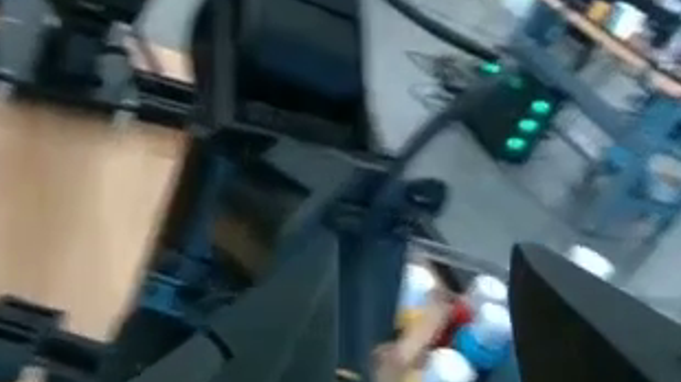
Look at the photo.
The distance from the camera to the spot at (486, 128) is 380 centimeters.
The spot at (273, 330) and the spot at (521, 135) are 377 centimeters apart.
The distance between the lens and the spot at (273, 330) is 8 centimeters.
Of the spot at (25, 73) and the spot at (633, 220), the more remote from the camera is the spot at (633, 220).
